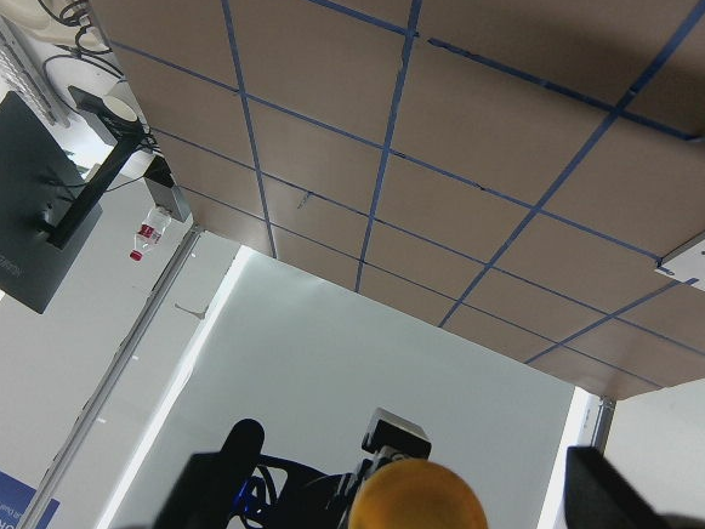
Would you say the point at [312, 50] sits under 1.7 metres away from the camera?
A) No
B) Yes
B)
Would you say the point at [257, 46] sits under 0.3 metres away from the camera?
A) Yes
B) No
B)
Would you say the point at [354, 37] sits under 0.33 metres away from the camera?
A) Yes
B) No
B)
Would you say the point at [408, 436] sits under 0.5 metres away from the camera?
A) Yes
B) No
A)
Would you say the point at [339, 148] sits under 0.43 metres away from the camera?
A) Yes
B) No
B)
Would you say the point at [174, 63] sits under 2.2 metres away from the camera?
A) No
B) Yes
B)
